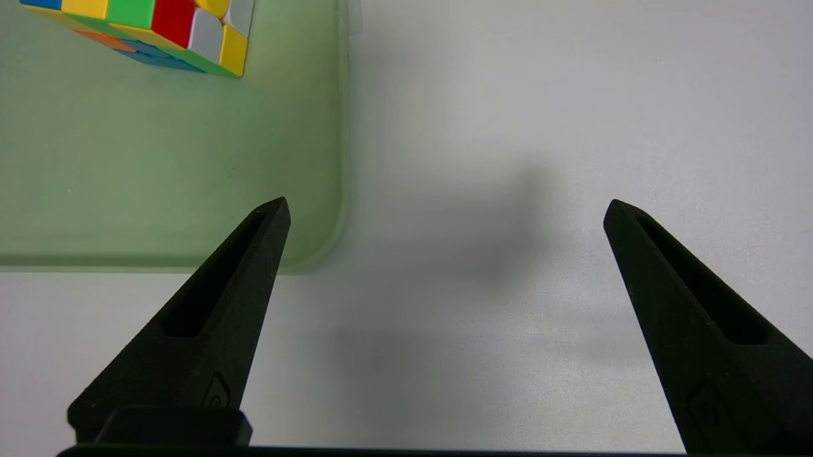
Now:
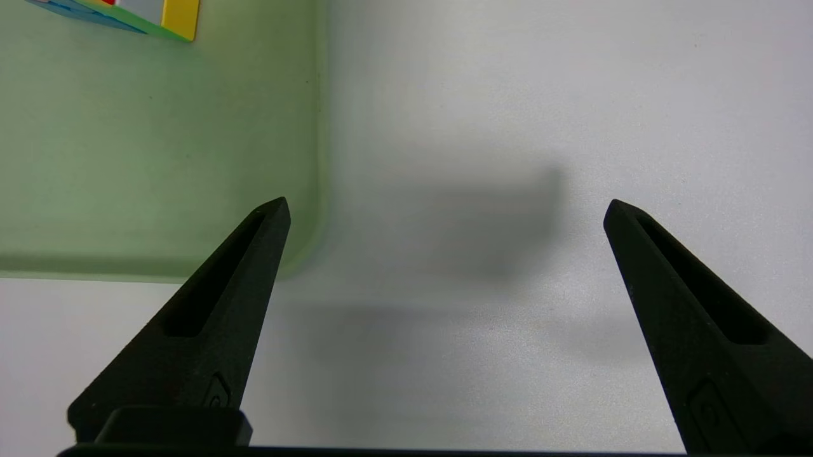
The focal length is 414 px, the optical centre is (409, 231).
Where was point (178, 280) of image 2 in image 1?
hidden
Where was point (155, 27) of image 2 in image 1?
[213, 66]
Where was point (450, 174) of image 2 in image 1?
[456, 184]
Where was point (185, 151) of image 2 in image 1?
[229, 167]
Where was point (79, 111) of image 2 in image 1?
[147, 136]
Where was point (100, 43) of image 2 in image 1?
[168, 81]
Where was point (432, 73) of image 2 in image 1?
[439, 97]
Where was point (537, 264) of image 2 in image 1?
[539, 266]
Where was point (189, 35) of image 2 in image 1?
[239, 72]
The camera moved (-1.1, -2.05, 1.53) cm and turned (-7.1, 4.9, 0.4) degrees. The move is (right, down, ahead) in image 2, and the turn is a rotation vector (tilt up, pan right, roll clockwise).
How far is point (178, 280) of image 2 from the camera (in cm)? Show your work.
In image 1: hidden, so can't triangulate
Depth ≈ 17.2 cm
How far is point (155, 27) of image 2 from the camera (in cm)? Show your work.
In image 1: (213, 66)
Lens distortion: small
Without the rotation = (213, 66) rotated by (7.1, -4.9, -0.4) degrees = (152, -5)
Shift in y = -5 - 27 = -32 px
Pixels from centre = -5 - 231 = -236 px
Depth = (focal length × move down - pixels from centre × move ahead) / shift = (414 × (-2.05) - (-236) × 1.53) / (-32) = (-848.7 - (-361.08)) / (-32) = -487.62 / (-32) = 15.2 cm
